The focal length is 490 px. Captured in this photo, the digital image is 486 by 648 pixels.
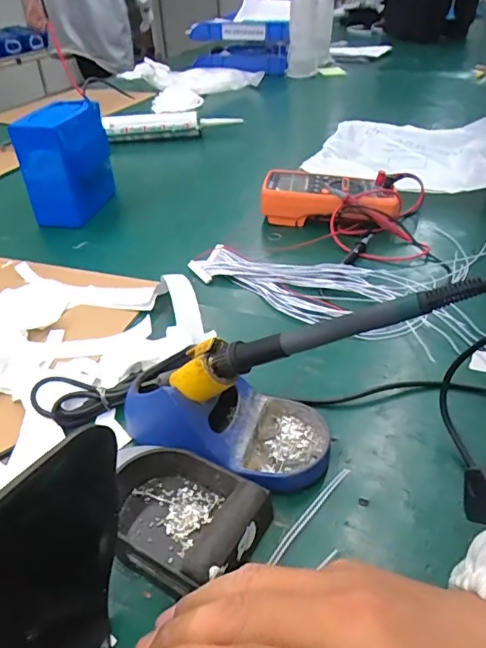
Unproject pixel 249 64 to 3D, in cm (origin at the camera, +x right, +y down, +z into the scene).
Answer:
(1.8, -72.9, 135.7)

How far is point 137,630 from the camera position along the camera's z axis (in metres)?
0.279

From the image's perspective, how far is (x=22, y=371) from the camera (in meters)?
0.439

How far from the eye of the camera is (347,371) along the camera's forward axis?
0.443 metres

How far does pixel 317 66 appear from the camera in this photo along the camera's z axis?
52.35 inches

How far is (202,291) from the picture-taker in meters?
0.556

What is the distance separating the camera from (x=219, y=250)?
58.9 centimetres

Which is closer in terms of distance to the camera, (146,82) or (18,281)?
(18,281)

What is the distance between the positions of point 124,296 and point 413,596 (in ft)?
1.338

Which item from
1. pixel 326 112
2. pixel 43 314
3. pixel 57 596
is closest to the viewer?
pixel 57 596

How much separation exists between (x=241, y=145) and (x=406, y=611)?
0.932 metres

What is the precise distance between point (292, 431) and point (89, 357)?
0.695 ft

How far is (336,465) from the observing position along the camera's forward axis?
0.360 metres

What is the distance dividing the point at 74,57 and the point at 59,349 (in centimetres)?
204.5

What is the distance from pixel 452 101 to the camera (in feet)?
3.656

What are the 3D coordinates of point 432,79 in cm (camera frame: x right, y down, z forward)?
(49.0, -63.3, 125.5)

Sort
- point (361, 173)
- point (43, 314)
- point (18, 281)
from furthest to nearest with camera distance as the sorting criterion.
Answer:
point (361, 173)
point (18, 281)
point (43, 314)

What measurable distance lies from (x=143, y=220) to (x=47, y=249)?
6.30 inches

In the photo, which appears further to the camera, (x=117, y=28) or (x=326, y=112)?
(x=117, y=28)

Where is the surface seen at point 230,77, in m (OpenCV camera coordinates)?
(-0.033, -0.660, 1.297)

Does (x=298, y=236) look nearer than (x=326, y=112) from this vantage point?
Yes

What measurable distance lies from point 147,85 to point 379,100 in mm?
613

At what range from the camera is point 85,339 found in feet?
1.581
